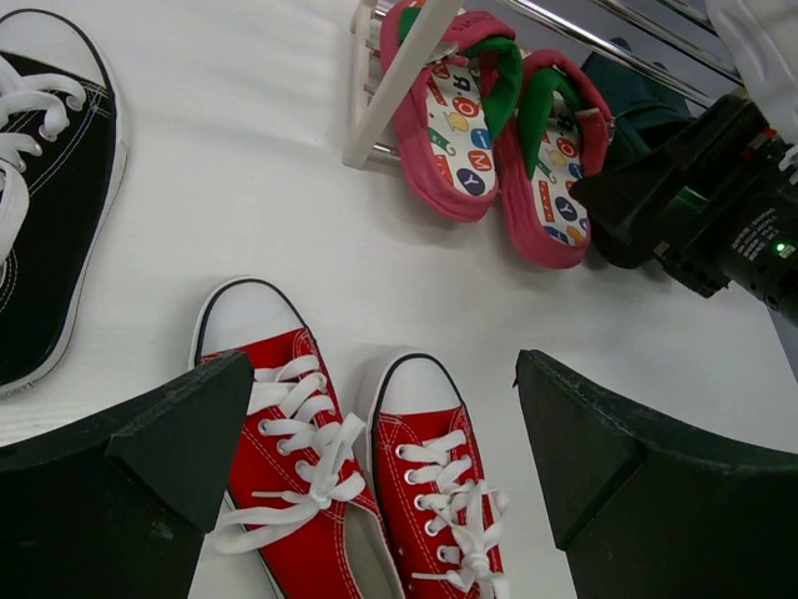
### Is the sole @ [122, 125] right of the gripper or left of it?
Left.

### Determine the axial distance between the fingertips and the sole @ [122, 125].
8.9 inches.

